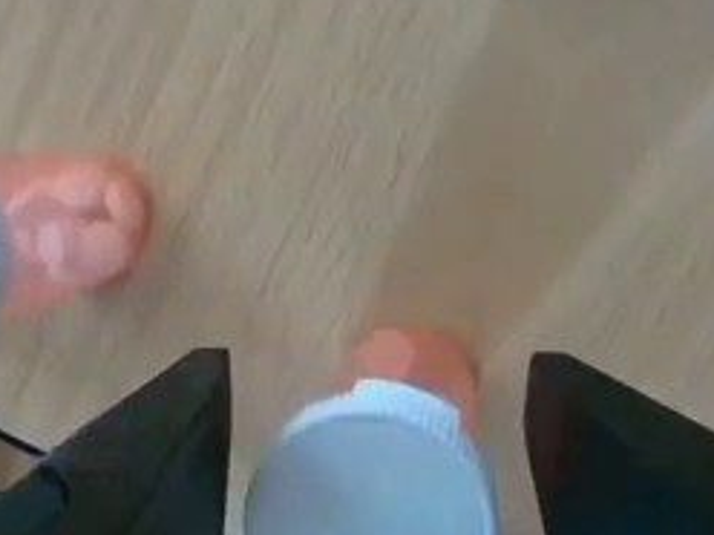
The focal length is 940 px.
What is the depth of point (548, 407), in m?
0.10
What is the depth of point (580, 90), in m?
0.15
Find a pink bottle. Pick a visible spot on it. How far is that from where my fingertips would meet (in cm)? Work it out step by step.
Where the fingertips would meet: at (397, 398), depth ~ 11.0 cm
Pink bottle: at (364, 501), depth ~ 9.4 cm
Ahead = object depth - fingertip depth = 9.4 - 11.0 = -1.6 cm
Right of the fingertips ~ -0.5 cm
Down from the fingertips ~ 0.8 cm
Straight-line distance = sqrt(ahead**2 + right**2 + down**2) = sqrt((-1.6)**2 + (-0.5)**2 + 0.8**2) = 1.9 cm
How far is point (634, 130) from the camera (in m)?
0.14
